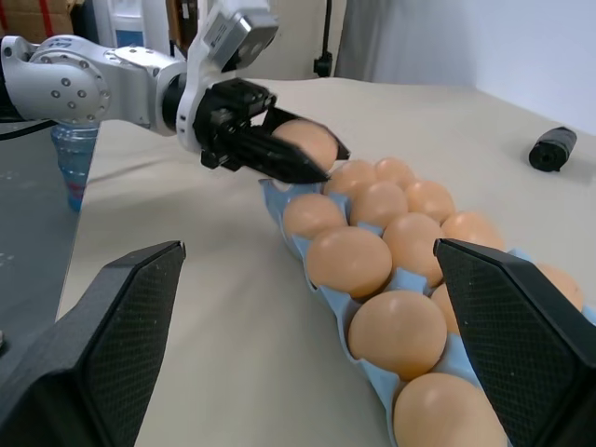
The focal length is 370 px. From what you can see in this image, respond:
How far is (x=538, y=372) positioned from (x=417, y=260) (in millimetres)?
139

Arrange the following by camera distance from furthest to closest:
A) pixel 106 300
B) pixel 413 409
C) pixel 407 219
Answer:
pixel 407 219
pixel 413 409
pixel 106 300

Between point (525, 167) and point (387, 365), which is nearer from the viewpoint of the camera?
point (387, 365)

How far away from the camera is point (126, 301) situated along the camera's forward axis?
67 millimetres

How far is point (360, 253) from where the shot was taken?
0.19m

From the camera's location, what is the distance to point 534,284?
68 millimetres

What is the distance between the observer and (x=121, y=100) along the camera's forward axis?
0.27 metres

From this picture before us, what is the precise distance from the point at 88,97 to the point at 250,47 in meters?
0.12

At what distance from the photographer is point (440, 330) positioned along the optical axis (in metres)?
0.16

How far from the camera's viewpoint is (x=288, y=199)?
0.26 m

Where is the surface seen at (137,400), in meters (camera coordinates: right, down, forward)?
(-0.030, 0.035, 0.071)

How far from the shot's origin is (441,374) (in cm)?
14.7

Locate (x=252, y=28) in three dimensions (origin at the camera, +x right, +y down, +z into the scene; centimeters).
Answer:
(-2.4, -11.6, 21.8)

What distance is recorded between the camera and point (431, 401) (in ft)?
0.45

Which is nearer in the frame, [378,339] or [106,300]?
[106,300]

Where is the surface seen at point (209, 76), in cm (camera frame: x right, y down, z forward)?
(-5.5, -9.7, 24.3)

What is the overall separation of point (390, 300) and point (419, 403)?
4.3 centimetres

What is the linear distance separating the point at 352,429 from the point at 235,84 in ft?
0.73

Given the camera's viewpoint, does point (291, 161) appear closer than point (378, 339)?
No

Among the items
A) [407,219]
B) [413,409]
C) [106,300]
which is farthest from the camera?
[407,219]

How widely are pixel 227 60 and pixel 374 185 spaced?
0.12 m

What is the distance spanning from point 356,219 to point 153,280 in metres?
0.17

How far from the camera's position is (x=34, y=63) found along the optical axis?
9.59 inches
